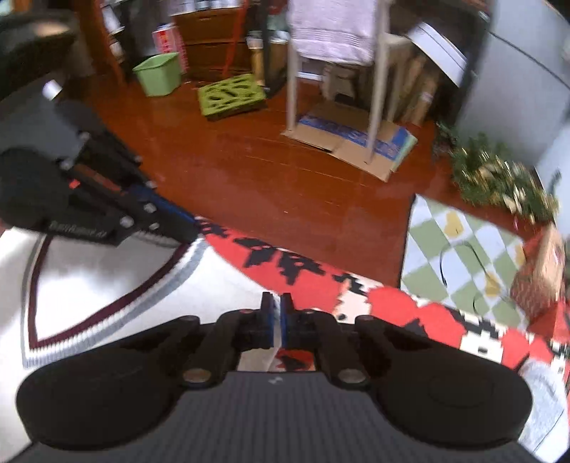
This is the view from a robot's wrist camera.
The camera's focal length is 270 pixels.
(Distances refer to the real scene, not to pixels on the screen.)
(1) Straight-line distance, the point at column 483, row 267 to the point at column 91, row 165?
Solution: 1007 millimetres
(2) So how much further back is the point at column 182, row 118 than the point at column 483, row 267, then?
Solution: 534 millimetres
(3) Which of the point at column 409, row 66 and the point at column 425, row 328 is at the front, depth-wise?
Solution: the point at column 425, row 328
